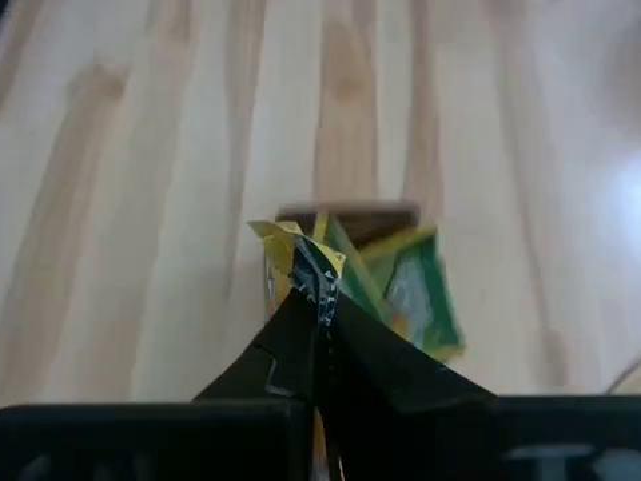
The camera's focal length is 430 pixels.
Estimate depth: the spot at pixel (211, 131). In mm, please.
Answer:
Its depth is about 288 millimetres.
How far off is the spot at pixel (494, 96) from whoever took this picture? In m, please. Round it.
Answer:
0.34 metres or so.
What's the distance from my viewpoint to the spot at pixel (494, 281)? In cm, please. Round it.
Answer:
Somewhere near 28 centimetres.
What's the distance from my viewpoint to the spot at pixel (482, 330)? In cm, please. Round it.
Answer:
About 27 centimetres from the camera.
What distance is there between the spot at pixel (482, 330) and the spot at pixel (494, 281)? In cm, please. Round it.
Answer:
About 3 centimetres apart.
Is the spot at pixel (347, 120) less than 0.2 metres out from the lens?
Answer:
No.
